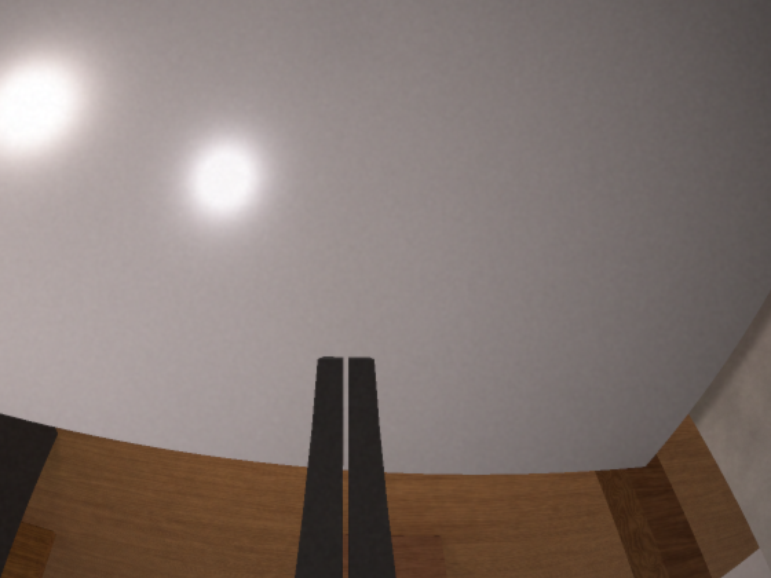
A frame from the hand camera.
**What's the along-axis gap between the gripper tips and pixel (766,237), in centimetres? Round it.**
Roughly 21cm.

**what's the side-to-side gap from the fingers to pixel (444,348)
I need it in centimetres. Round it.**
7cm to the right.

**How much reach is still needed along the approach axis to get level with pixel (600,204), in centimetres? Round it.**
Roughly 21cm.

**Relative to the gripper, how far over to the left or right is pixel (600,204), in centimetres? Round it.**
17cm to the right.

**Determine if the end effector, advanced 9cm along its pointing direction, would still be short of pixel (444,348). (yes/no)**
Yes.

